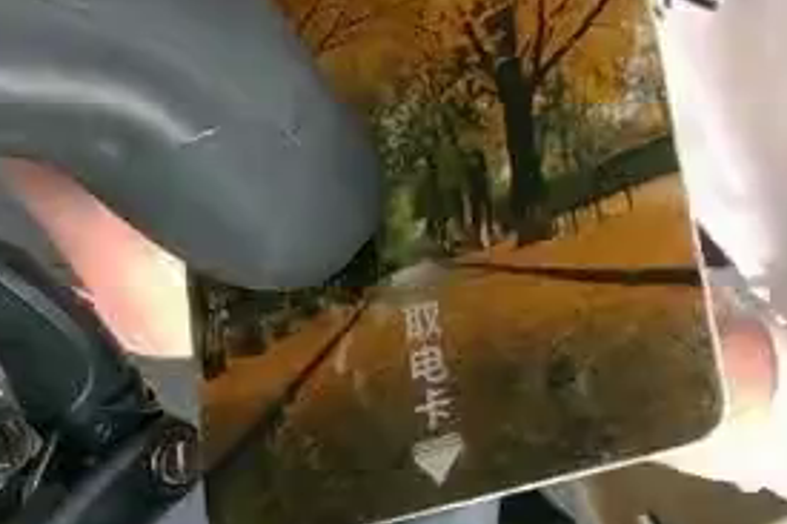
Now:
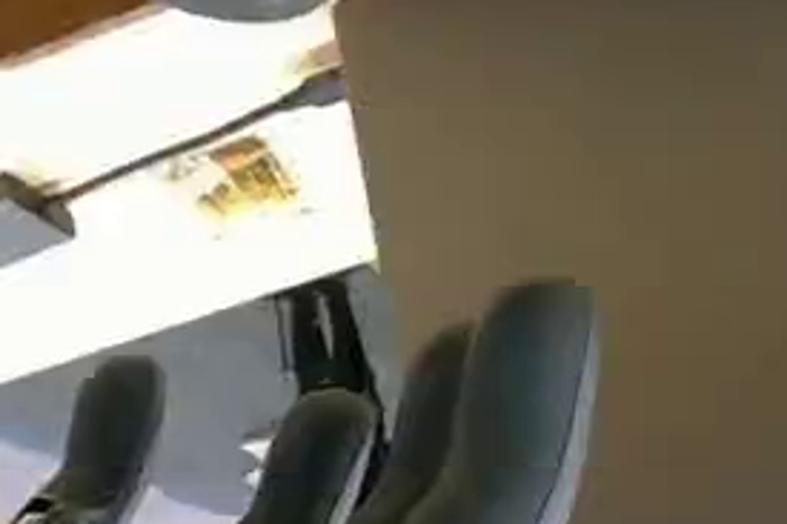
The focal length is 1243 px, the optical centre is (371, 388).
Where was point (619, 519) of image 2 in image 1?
out of view
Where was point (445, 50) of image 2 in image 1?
out of view
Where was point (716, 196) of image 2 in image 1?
out of view
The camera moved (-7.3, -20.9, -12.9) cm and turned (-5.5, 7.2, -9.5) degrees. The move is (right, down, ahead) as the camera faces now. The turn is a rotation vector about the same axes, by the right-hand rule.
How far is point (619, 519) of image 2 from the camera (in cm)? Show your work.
Match in image 1: out of view, so can't triangulate
Depth ~ 30.7 cm
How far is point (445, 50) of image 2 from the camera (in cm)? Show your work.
Match in image 1: out of view, so can't triangulate
Depth ~ 40.4 cm
